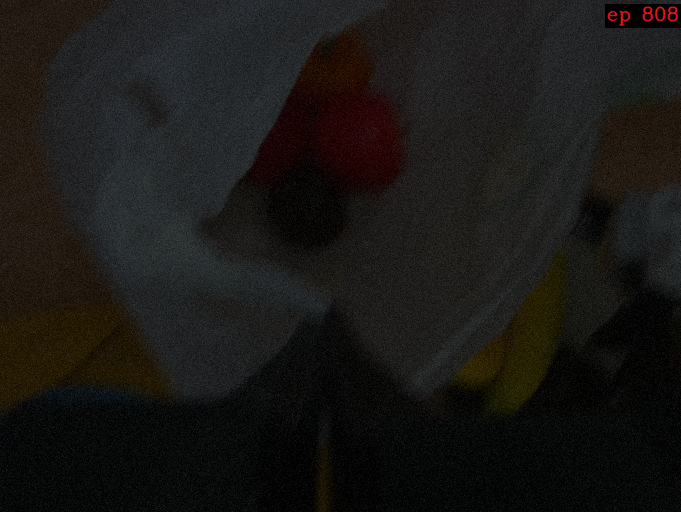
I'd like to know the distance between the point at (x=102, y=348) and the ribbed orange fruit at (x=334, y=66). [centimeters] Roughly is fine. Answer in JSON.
{"answer_cm": 29}
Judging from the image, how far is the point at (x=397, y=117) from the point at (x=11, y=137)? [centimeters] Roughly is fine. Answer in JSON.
{"answer_cm": 34}
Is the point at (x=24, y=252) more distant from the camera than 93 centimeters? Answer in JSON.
{"answer": false}
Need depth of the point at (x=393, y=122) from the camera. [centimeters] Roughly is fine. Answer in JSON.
{"answer_cm": 36}
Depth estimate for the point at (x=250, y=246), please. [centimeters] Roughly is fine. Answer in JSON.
{"answer_cm": 38}
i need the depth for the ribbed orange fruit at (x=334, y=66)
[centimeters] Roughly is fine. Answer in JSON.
{"answer_cm": 38}
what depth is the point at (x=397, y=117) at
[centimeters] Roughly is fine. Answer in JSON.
{"answer_cm": 38}
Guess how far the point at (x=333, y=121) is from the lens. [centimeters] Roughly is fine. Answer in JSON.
{"answer_cm": 36}
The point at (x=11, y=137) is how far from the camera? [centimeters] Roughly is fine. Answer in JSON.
{"answer_cm": 40}
